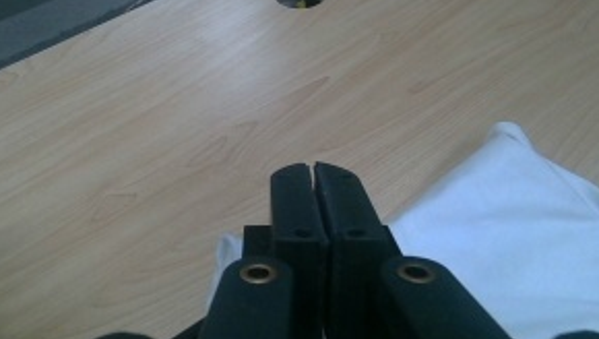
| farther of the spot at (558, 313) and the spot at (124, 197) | spot at (124, 197) |
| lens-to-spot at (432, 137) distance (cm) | 32.0 |
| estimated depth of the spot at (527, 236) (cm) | 26.8 |
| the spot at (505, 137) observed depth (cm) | 30.4 |
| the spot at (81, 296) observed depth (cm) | 24.1 |
